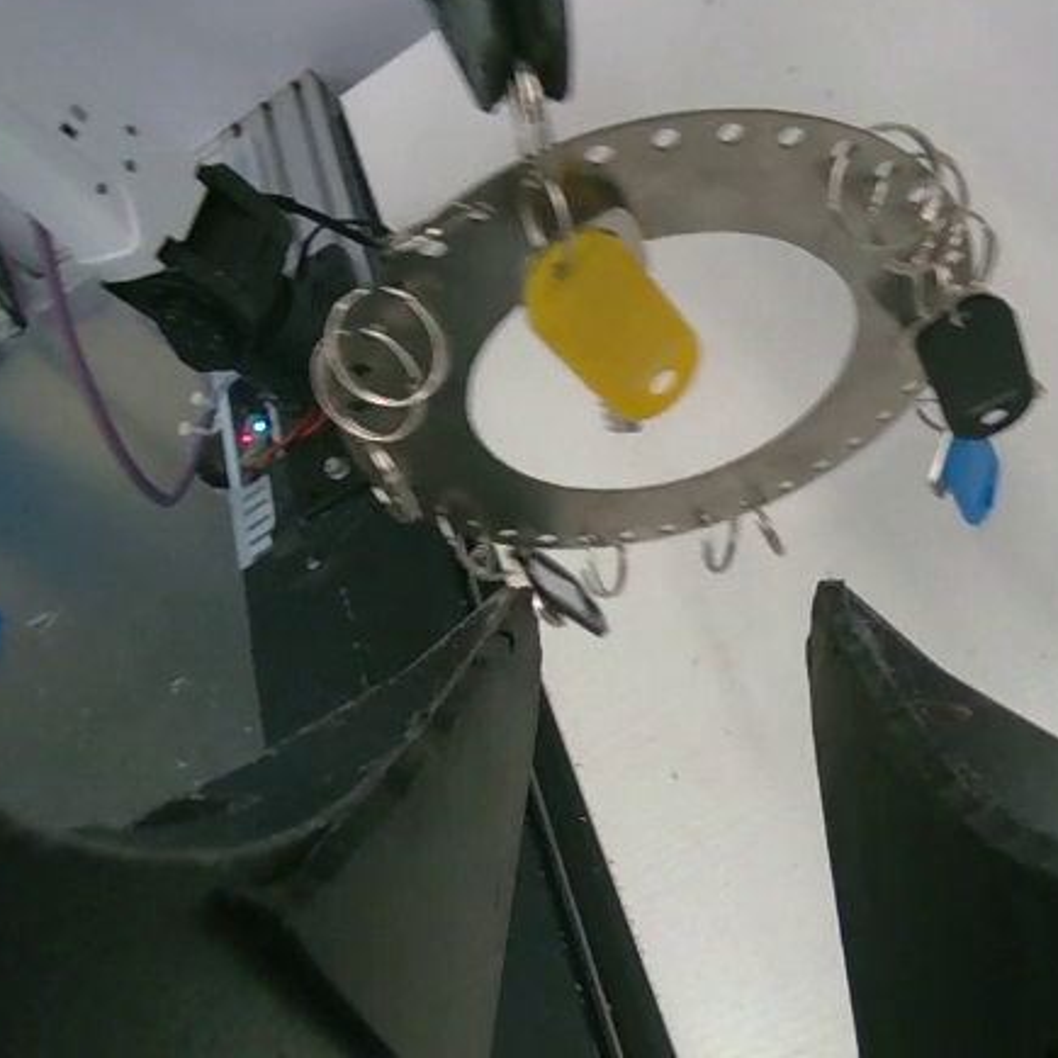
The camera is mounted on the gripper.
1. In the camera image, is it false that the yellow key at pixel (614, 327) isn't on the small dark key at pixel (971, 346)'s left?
Yes
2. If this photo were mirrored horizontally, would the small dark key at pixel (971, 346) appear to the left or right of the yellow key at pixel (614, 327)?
Left
